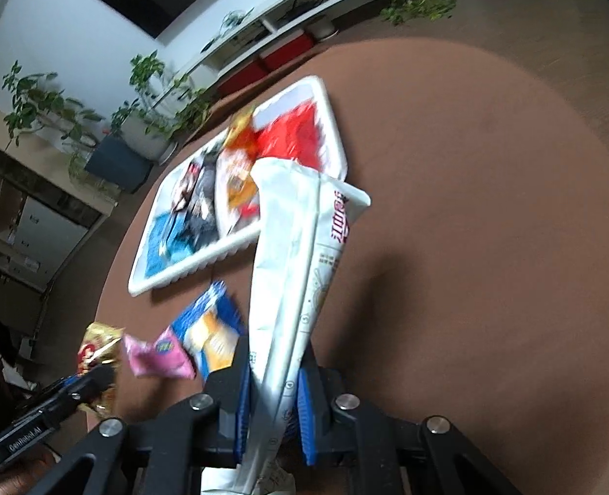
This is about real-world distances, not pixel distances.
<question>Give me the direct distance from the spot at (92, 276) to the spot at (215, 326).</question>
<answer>261.8 cm</answer>
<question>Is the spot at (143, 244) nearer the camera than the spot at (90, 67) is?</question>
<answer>yes</answer>
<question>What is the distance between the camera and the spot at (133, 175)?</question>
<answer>210.4 cm</answer>
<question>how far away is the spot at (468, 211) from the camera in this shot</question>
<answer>14.9 cm</answer>
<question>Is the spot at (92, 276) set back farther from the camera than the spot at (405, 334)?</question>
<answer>yes</answer>
